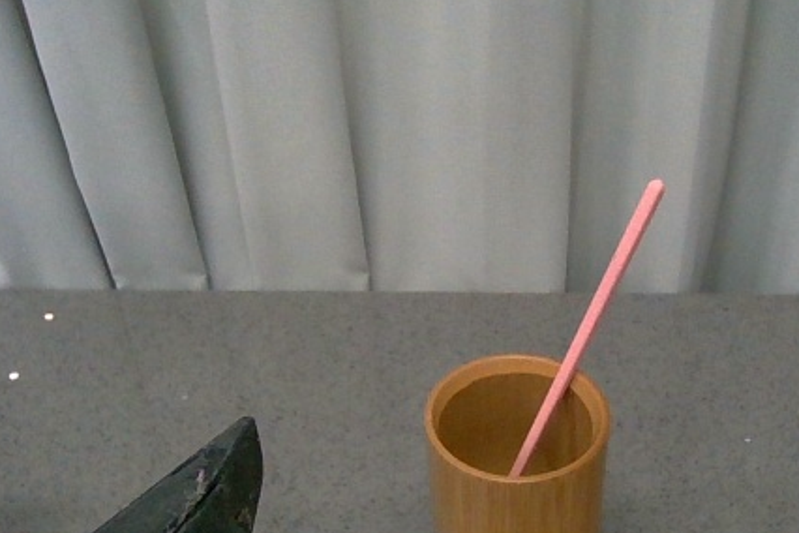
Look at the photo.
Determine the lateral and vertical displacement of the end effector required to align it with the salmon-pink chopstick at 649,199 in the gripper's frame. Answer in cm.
6.0 cm to the right, then 6.5 cm down.
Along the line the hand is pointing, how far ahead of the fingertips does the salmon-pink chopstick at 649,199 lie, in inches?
8.5 in.
